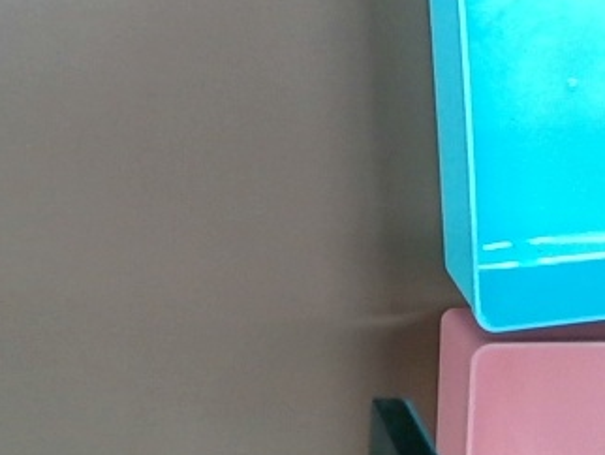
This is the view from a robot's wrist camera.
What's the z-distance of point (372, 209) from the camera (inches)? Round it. 24 inches.
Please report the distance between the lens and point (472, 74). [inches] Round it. 23 inches.
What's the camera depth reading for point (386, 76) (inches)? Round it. 23 inches.
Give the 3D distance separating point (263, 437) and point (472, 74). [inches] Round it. 14 inches.
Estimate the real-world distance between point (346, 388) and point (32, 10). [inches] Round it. 16 inches.
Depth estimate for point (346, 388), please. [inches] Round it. 25 inches.
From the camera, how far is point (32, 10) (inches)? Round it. 21 inches.
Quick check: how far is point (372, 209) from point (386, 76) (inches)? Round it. 4 inches.
